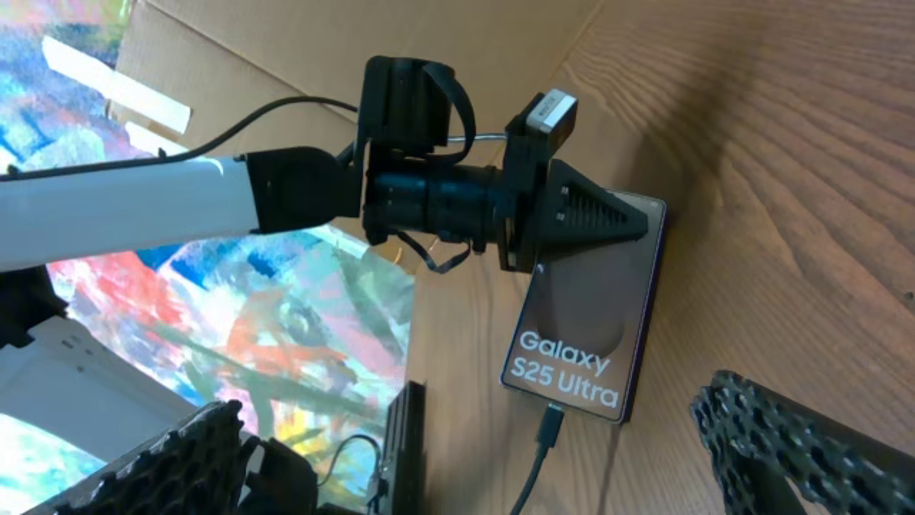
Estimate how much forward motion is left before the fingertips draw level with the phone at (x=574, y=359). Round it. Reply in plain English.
Projected onto the approach axis, the distance from the fingertips to the phone comes to 17 centimetres.
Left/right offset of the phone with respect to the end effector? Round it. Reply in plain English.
Laterally, the phone lies away from the gripper tips by 8 centimetres to the right.
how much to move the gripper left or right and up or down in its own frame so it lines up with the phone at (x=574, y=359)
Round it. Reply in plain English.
In the gripper's own frame, pointing the fingers straight at the phone at (x=574, y=359) calls for a shift of 8 centimetres to the right and 12 centimetres down.
